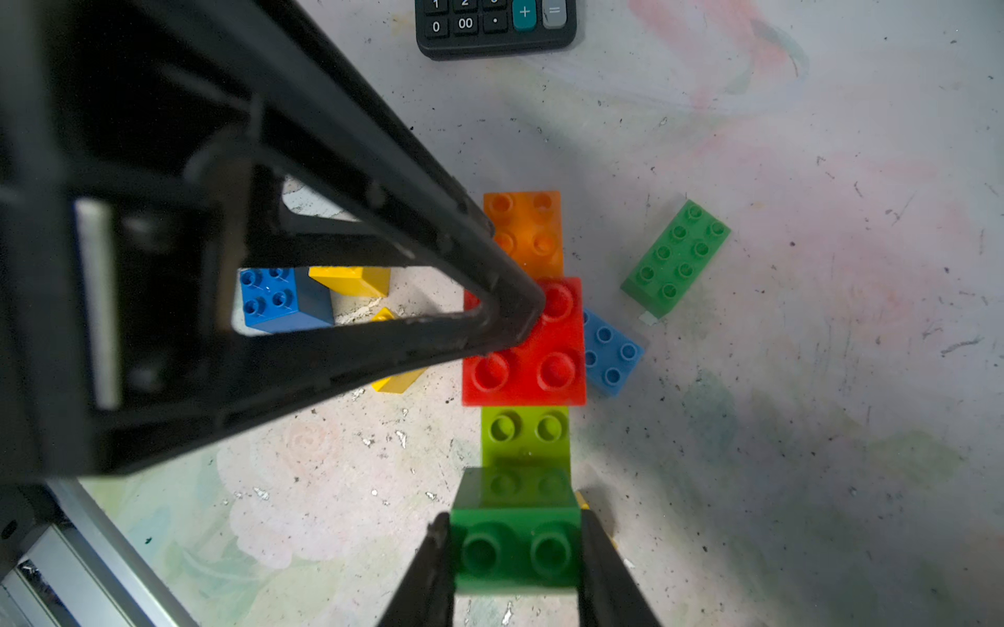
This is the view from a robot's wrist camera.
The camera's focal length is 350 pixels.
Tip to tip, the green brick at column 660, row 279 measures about 6.9 centimetres.
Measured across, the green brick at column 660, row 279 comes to 3.1 centimetres.
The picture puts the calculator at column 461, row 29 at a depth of 26.5 centimetres.
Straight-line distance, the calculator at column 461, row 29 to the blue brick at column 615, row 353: 25.0 centimetres.
